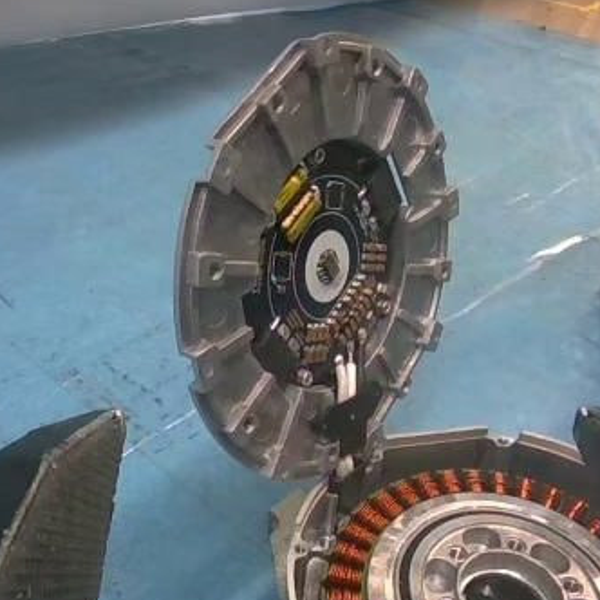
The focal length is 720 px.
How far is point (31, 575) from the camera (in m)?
0.07
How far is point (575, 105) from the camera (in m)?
0.50
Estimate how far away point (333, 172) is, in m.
0.15
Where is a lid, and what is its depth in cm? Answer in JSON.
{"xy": [313, 266], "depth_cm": 15.3}
